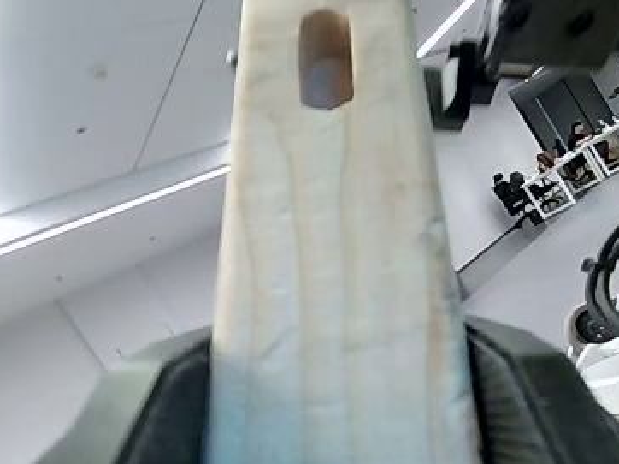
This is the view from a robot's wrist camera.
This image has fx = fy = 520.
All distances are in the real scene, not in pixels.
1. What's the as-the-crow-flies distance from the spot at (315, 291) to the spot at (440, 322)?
The distance is about 20 mm.
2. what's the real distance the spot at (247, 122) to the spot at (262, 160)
9 mm
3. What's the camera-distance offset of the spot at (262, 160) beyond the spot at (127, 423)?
Roughly 39 mm farther from the camera.
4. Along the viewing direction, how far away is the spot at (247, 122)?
The camera is 101 mm from the spot at (247, 122).
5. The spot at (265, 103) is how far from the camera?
It's 103 mm away.
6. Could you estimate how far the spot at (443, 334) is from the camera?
Roughly 78 mm from the viewpoint.
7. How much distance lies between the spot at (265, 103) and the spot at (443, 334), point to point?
The distance is about 55 mm.
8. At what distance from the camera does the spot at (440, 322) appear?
Its depth is about 79 mm.
